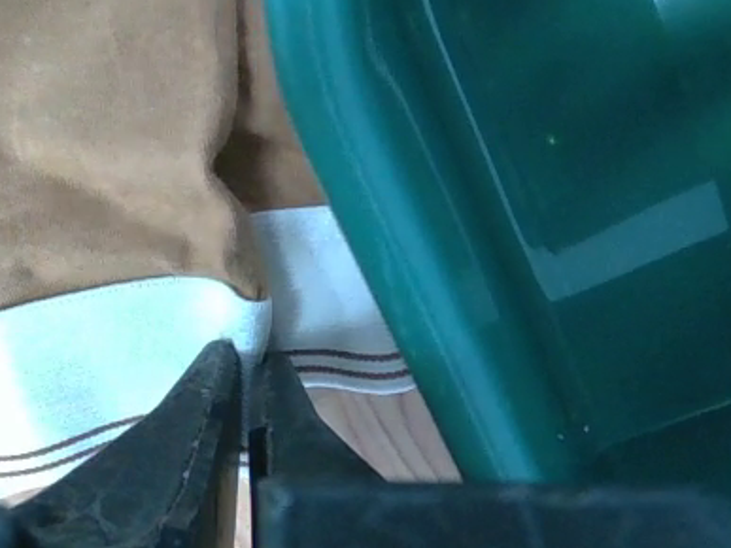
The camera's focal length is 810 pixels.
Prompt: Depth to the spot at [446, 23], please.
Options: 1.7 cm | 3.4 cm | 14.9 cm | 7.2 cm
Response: 14.9 cm

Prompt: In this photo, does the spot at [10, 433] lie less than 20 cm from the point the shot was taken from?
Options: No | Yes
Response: Yes

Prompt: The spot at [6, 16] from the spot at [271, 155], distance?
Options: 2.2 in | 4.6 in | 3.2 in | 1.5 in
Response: 2.2 in

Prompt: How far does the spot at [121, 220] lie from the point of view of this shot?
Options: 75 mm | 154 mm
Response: 154 mm

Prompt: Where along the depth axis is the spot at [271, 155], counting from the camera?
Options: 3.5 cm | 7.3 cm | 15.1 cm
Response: 15.1 cm

